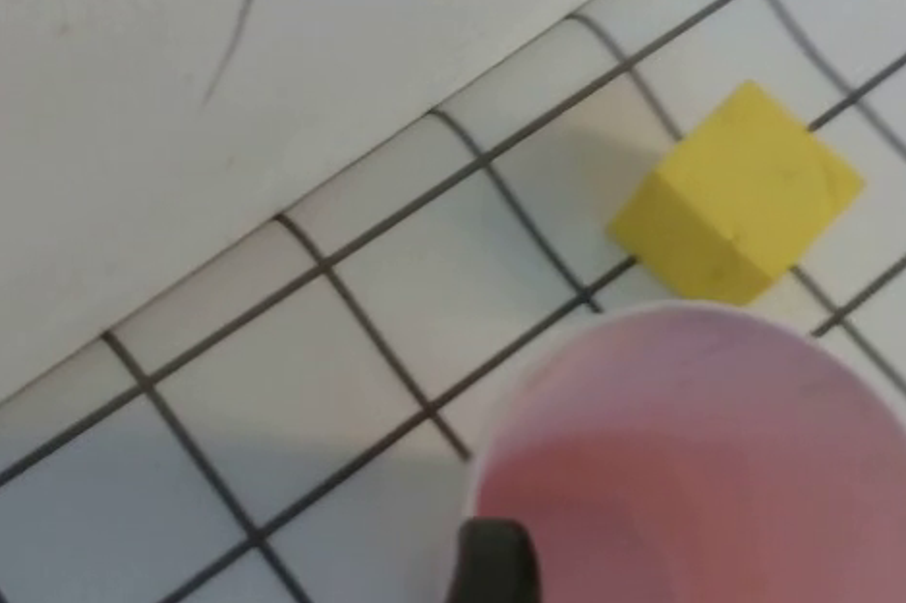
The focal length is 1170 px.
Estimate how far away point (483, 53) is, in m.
0.279
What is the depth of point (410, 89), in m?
0.265
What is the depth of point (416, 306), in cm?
26.9
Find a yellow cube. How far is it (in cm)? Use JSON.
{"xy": [738, 192], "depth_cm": 25.4}
